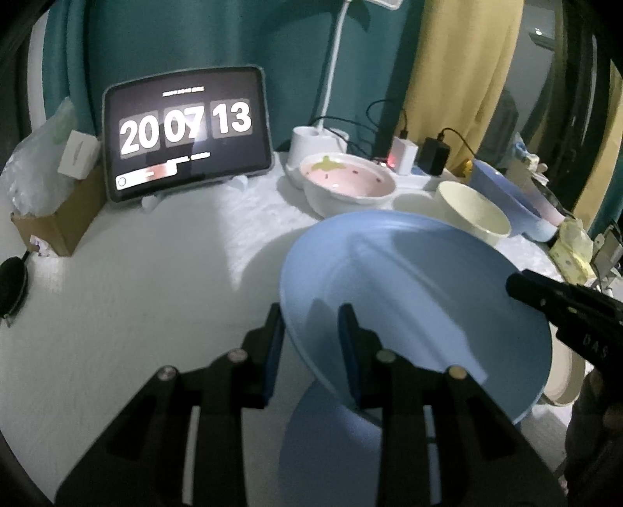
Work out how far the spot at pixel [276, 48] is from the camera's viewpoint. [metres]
0.270m
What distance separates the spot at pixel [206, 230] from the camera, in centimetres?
24.9cm
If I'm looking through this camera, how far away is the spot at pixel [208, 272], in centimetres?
21.0cm
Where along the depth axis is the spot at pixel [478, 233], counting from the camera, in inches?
8.8in
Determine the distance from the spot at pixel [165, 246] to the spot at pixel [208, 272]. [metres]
0.066m
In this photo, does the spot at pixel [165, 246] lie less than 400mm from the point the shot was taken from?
Yep
